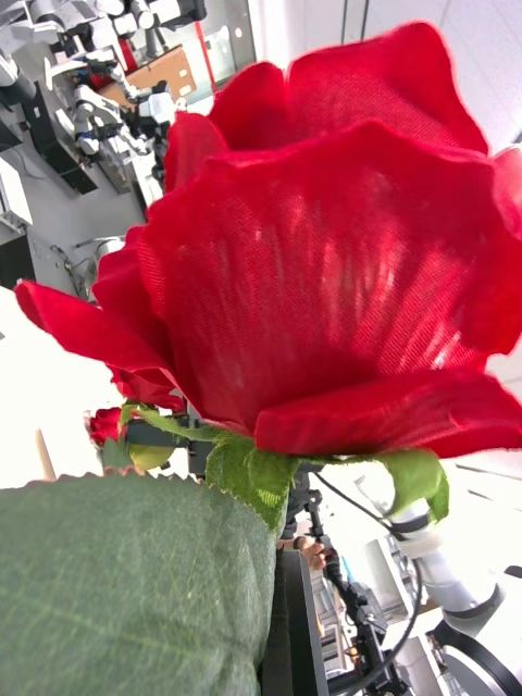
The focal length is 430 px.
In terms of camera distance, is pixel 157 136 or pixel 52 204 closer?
pixel 52 204

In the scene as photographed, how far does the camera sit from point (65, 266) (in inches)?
98.65

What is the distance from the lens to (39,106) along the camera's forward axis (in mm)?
2958

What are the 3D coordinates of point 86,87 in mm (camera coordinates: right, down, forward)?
(-1351, -2049, 3308)

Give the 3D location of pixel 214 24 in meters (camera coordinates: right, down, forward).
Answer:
(-0.542, -3.998, 5.195)

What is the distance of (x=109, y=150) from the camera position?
3824mm

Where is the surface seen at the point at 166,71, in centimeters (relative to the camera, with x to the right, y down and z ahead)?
(-101.8, -307.6, 467.8)

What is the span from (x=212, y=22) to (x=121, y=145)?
2619 millimetres

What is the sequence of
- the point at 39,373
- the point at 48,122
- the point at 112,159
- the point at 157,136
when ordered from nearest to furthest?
the point at 39,373 → the point at 48,122 → the point at 157,136 → the point at 112,159

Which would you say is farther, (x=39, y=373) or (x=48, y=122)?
(x=48, y=122)

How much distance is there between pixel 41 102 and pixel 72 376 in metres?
3.09

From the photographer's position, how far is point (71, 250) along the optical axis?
3030 mm

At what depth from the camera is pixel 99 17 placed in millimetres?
2085

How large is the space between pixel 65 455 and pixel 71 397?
13.6cm

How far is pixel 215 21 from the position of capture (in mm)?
5166

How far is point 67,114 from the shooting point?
11.358ft

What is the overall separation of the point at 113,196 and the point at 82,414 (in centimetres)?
477.7

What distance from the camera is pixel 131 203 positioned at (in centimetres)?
561.0

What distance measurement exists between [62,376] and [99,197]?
410.0cm

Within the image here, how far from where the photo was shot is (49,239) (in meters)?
2.73

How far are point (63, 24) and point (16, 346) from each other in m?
2.21

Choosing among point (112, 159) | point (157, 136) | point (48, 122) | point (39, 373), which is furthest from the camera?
point (112, 159)
